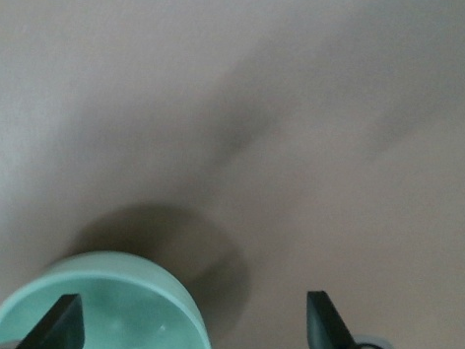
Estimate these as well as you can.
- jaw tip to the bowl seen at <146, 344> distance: 13.7 cm.
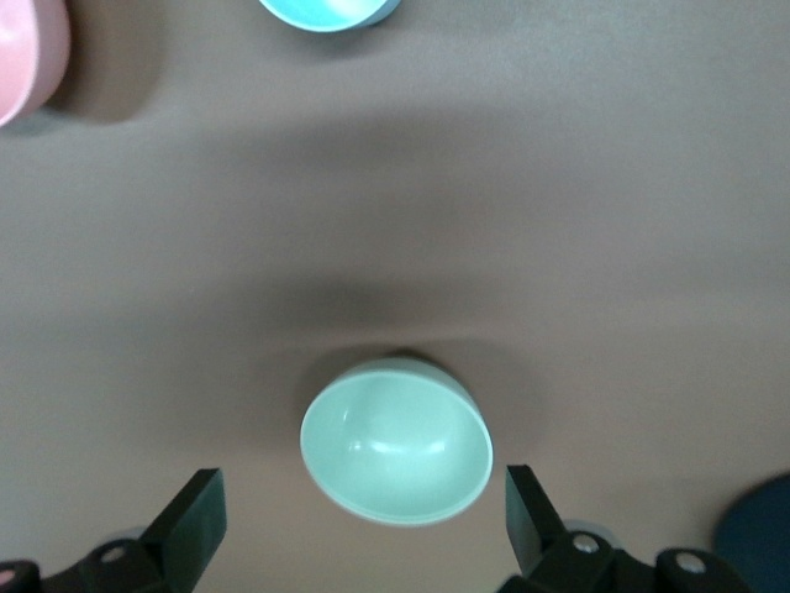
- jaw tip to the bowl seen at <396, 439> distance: 22.6 cm.
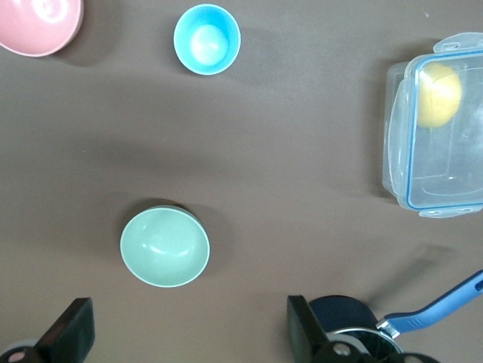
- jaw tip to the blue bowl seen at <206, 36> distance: 37.9 cm.
